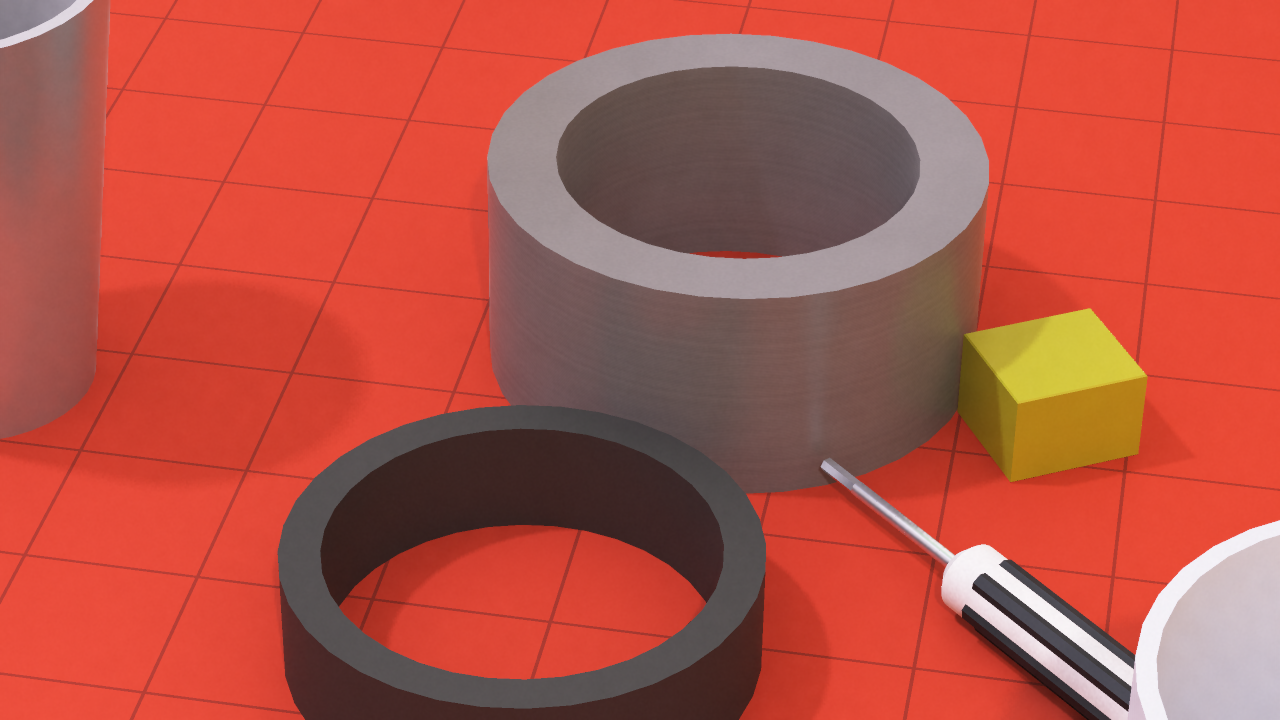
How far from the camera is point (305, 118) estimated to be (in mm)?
819

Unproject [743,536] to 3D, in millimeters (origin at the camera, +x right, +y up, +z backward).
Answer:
(20, -33, -650)

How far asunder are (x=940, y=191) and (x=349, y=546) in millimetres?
143

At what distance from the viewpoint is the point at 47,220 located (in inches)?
26.93

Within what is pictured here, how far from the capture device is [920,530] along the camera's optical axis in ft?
2.217

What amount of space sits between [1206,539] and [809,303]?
0.095 meters

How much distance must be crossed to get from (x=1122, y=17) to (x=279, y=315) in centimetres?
24.3

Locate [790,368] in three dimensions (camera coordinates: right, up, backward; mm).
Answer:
(30, -2, -683)

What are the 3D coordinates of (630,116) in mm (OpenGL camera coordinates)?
(-2, 53, -745)

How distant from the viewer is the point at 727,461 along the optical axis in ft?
2.282

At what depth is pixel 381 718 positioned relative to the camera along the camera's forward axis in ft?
2.031

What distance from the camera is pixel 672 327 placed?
67.9 centimetres

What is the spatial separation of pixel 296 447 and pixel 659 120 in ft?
0.362

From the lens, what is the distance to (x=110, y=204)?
2.580 ft

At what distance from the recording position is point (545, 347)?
2.300ft

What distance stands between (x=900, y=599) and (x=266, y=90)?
0.239 metres

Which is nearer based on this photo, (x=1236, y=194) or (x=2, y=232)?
(x=2, y=232)

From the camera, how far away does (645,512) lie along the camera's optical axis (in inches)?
26.72

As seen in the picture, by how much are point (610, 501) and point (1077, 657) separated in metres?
0.102

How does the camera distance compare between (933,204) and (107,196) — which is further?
(107,196)
